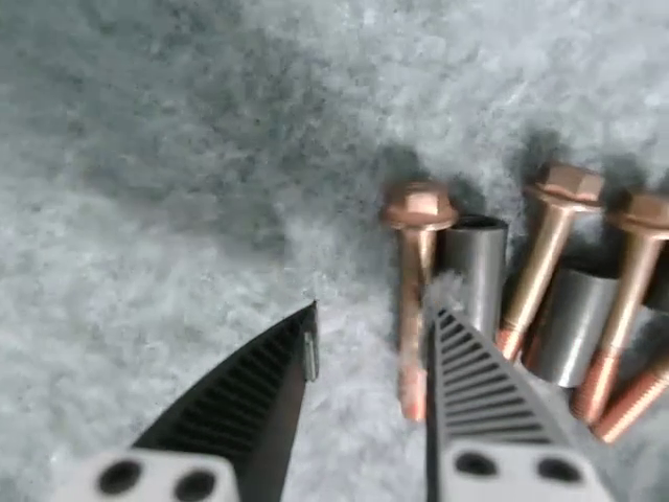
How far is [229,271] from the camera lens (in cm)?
13.1

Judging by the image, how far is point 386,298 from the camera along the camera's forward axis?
13.6 centimetres

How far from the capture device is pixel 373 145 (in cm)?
12.4

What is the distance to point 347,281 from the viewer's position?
134 mm

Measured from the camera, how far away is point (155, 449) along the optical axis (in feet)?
0.268

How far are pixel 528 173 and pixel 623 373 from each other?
7.3cm

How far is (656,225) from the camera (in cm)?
12.1

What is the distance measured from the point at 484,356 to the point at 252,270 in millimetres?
65

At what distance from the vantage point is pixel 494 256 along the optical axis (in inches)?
4.71

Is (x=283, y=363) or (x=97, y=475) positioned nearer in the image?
(x=97, y=475)

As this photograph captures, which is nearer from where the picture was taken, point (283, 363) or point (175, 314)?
point (283, 363)

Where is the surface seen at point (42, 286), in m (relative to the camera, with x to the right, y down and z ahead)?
(-0.079, 0.010, 0.128)

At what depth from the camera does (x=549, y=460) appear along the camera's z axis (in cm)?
7.3

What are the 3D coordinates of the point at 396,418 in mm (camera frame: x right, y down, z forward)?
(19, 52, 147)

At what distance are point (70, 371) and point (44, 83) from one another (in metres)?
0.079

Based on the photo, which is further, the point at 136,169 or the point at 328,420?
the point at 328,420

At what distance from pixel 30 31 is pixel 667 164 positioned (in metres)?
0.167
